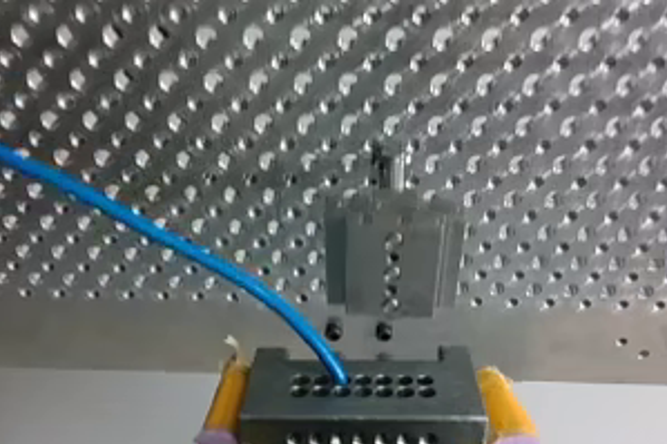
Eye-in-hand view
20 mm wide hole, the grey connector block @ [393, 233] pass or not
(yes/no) No.
